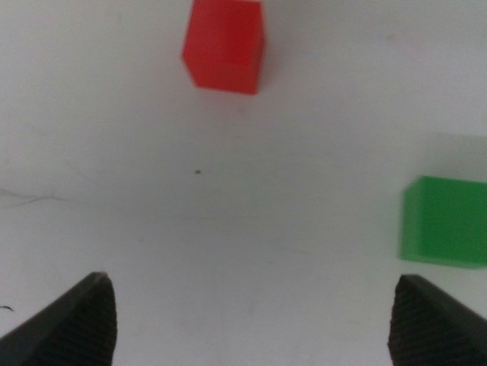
If the picture were rotated 270 degrees clockwise, would the green cube at pixel column 453, row 217 appear below or above the red cube at pixel column 224, row 37?
Answer: Above
If the camera had to face away from the green cube at pixel column 453, row 217, which way would it rotate, right or left?
Answer: Left
